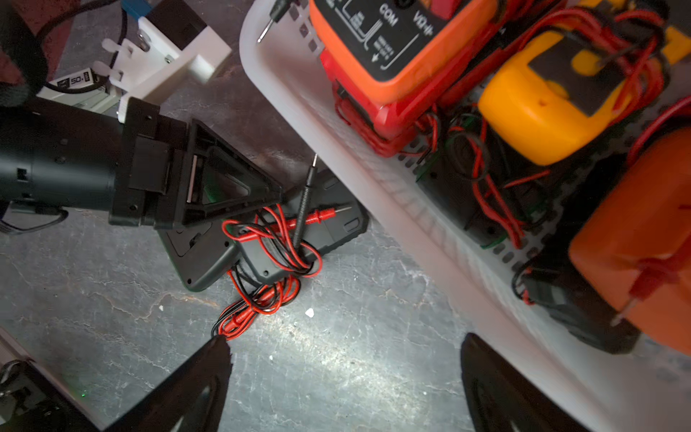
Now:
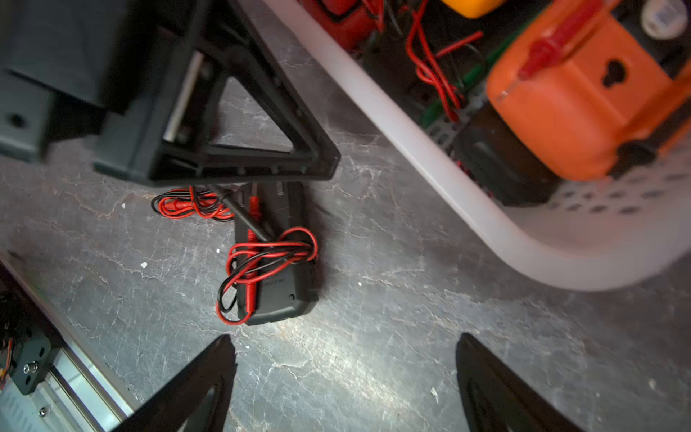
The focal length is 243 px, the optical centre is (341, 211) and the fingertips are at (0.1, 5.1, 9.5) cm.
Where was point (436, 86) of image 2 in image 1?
[503, 223]
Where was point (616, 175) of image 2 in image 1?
out of view
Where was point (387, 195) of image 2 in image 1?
[444, 302]
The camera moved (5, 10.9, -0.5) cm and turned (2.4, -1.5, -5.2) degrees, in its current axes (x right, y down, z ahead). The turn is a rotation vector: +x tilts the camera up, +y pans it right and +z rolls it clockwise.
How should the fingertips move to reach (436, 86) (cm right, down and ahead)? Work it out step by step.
Same point in image 1: (503, 223)
Lens distortion: small
Without the rotation = (503, 223) rotated by (-2.4, 1.5, 5.2) degrees = (511, 249)
Disparity in y = 249 - 86 = 163 px
Pixels from centre = 249 - 211 = 38 px
Depth = (focal length * move down - pixels from centre * move ahead) / disparity = (243 * 10.9 - 38 * (-0.5)) / 163 = (2648.7 - (-19)) / 163 = 2667.7 / 163 = 16.4 cm
Right of the camera ~ 6.4 cm
Down from the camera ~ -7.9 cm
Offset = (right, down, depth) - fingertips = (6.4, -7.9, 16.4) - (0.1, 5.1, 9.5) = (6.3, -13.0, 6.9) cm
Would the fingertips close on that exact spot? no
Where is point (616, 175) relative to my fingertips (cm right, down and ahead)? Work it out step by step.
Same point in image 1: out of view, so can't triangulate
Depth by eye ~ 12.0 cm
Right of the camera = (x - centre x) * depth / focal length = (616 - 341) * 12.0 / 243 = 13.6 cm
Down from the camera = (y - centre y) * depth / focal length = (175 - 211) * 12.0 / 243 = -1.8 cm
Offset = (right, down, depth) - fingertips = (13.6, -1.8, 12.0) - (0.1, 5.1, 9.5) = (13.5, -6.9, 2.5) cm
Would the fingertips close on that exact spot? no
